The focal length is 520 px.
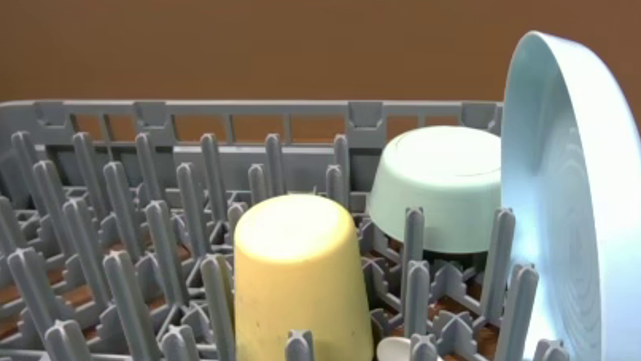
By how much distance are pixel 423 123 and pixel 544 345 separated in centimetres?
25.1

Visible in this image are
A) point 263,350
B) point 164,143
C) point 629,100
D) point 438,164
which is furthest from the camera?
point 629,100

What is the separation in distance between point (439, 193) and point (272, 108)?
0.189m

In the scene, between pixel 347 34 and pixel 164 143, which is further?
pixel 347 34

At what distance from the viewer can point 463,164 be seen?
335 mm

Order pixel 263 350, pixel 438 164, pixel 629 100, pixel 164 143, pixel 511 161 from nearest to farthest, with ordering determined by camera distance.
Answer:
pixel 263 350 < pixel 511 161 < pixel 438 164 < pixel 164 143 < pixel 629 100

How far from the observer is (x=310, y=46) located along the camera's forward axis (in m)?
0.579

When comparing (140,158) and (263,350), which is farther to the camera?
(140,158)

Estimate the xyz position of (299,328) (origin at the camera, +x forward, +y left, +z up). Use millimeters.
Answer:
(233, 9, -67)

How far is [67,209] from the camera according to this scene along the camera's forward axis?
1.060 ft

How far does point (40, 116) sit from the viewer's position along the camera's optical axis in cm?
49.8

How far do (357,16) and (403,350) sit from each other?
39.6 centimetres

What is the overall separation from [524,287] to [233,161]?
30.1cm

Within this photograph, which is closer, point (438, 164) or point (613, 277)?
point (613, 277)

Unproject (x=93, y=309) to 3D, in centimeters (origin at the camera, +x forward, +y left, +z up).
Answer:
(35.5, 15.4, -8.8)

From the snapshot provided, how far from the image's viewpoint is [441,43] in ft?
1.841

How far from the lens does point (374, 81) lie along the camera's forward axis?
0.590 m

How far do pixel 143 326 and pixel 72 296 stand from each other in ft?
0.386

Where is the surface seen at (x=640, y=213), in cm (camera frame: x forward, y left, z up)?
(14.6, -9.5, -1.0)

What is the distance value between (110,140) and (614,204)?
0.444 m

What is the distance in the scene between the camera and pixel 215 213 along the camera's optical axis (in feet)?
1.462

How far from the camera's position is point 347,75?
59.0cm

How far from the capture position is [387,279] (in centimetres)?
36.1
